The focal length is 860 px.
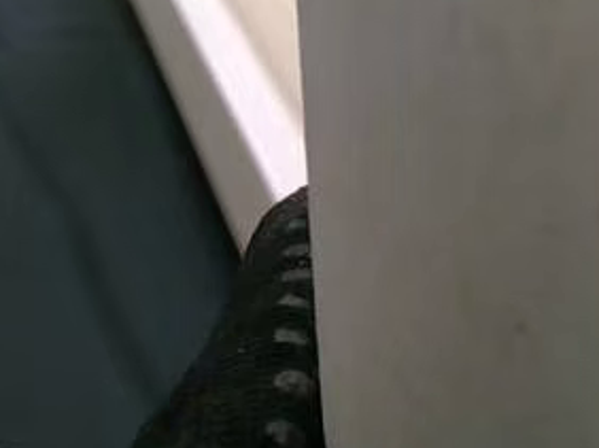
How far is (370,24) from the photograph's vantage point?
0.187ft

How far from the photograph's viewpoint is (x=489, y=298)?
5.2 centimetres

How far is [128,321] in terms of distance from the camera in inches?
9.27

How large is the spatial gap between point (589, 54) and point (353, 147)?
17 millimetres

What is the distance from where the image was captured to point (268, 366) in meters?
0.07

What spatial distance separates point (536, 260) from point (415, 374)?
0.034 ft

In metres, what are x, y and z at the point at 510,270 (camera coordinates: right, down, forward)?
(0.013, 0.003, 0.052)

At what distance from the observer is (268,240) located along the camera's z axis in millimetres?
81

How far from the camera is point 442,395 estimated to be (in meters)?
0.05

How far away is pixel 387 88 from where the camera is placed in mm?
56

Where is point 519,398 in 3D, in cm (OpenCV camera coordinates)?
(1.3, 1.1, 5.2)

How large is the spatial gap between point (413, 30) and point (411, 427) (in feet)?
0.08

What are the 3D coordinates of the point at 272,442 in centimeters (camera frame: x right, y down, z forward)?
(-0.2, 1.5, 6.0)

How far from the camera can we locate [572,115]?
2.06 inches

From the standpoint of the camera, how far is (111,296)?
0.791ft

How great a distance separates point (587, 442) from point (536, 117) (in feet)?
0.07
